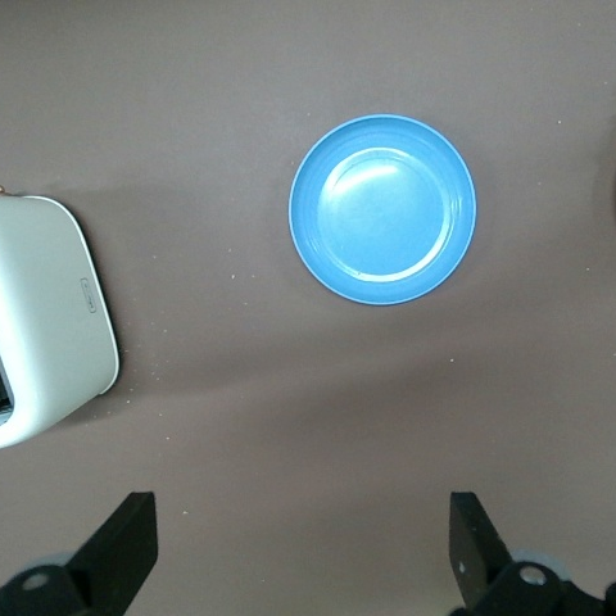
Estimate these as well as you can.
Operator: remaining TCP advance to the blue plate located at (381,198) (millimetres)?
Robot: 391 mm
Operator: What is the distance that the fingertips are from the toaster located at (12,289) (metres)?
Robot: 0.370 m
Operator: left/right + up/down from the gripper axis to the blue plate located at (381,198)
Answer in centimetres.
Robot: right: 5.9 cm; up: 15.4 cm
